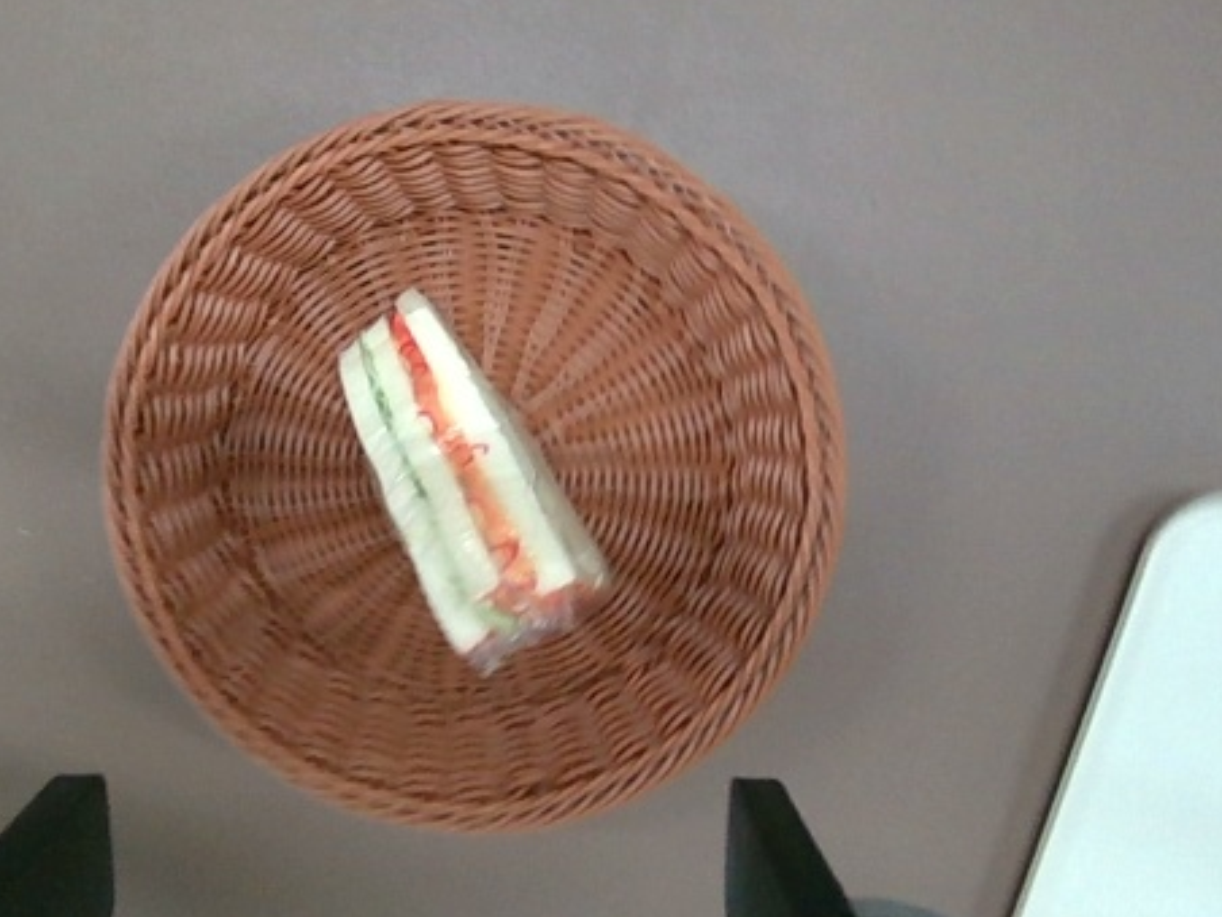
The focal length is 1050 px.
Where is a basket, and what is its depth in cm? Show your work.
Pixel: (715, 363)
Edge pixels: (104, 466), (842, 466)
Size in pixels = 842 - 104 = 738 px
Physical size ≈ 28.9 cm
Distance = focal length × physical size / size in pixels = 1050 × 28.9 / 738 = 41.1 cm
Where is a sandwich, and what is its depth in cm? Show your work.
Pixel: (466, 485)
Edge pixels: (392, 518), (526, 436)
Size in pixels = √((526 - 392)² + (518 - 436)²) = 157 px
Physical size ≈ 5.6 cm
Distance = focal length × physical size / size in pixels = 1050 × 5.6 / 157 = 37.5 cm
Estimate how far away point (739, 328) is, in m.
0.415
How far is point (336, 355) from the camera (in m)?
0.442
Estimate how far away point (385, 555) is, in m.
0.461
